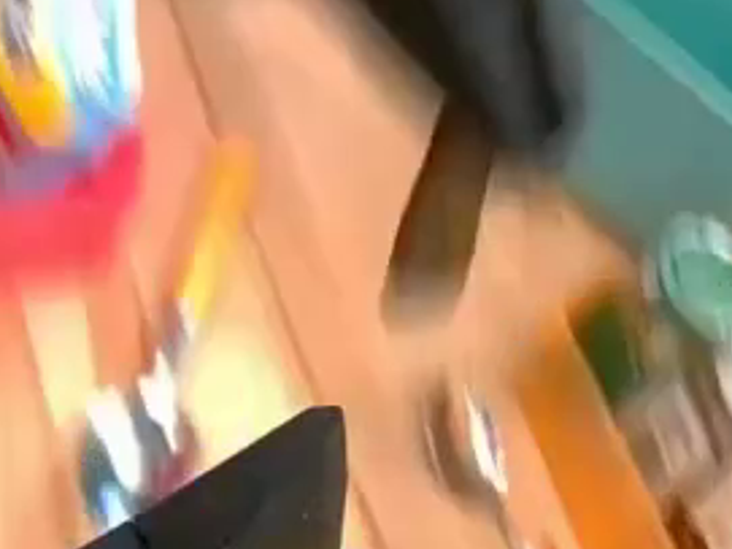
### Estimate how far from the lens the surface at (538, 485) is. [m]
About 0.380 m.

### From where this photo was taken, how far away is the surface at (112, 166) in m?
About 0.344 m.

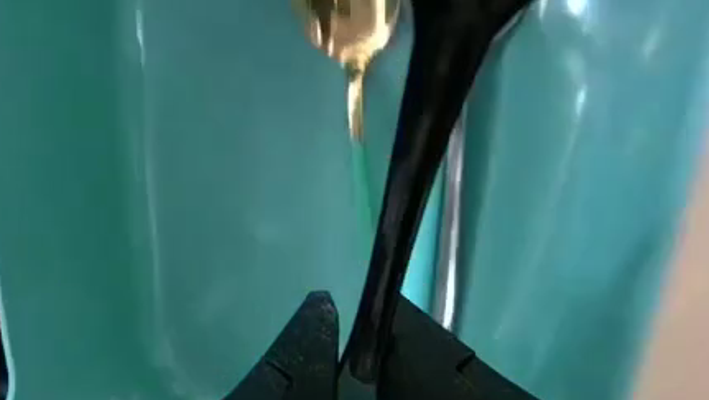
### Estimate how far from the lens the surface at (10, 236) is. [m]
About 0.175 m.

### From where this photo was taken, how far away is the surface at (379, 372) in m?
About 0.081 m.

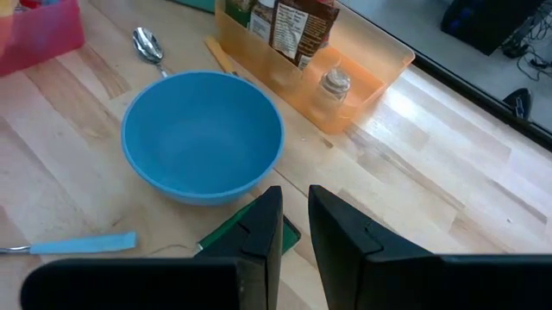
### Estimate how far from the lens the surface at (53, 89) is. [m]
About 0.341 m.

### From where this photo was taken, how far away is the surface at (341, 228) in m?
About 0.074 m.

